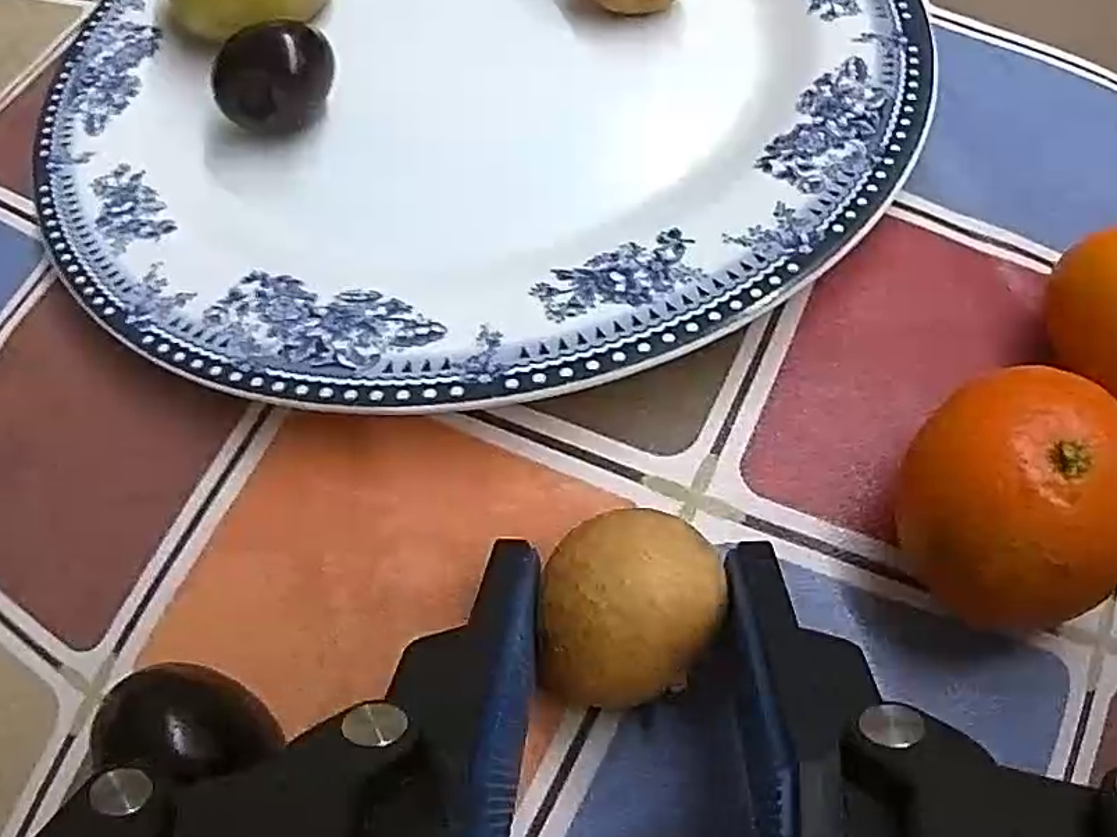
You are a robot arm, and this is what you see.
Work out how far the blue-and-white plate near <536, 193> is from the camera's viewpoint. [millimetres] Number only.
167
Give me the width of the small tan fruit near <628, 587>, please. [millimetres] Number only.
24
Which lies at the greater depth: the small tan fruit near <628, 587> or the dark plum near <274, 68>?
dark plum
